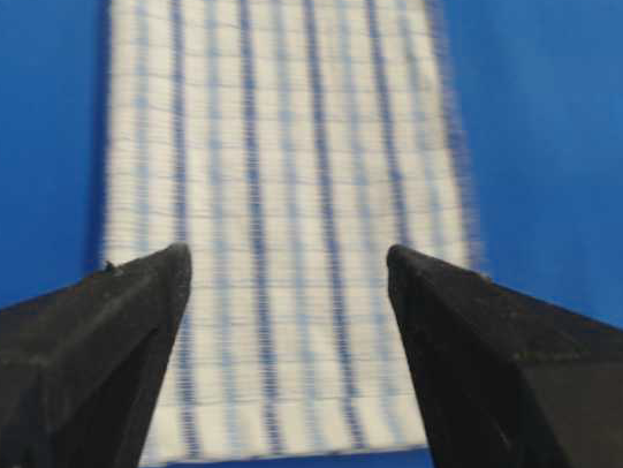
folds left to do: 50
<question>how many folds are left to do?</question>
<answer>There are 50 folds left to do.</answer>
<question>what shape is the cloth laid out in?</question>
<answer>It's laid out roughly as a rectangle.</answer>
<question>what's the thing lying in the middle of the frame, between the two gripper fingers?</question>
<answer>It's a striped cloth that looks like a towel.</answer>
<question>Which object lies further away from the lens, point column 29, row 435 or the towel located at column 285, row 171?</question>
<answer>The towel located at column 285, row 171.</answer>
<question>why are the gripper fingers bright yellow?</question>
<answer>They aren't yellow, the gripper fingers are black.</answer>
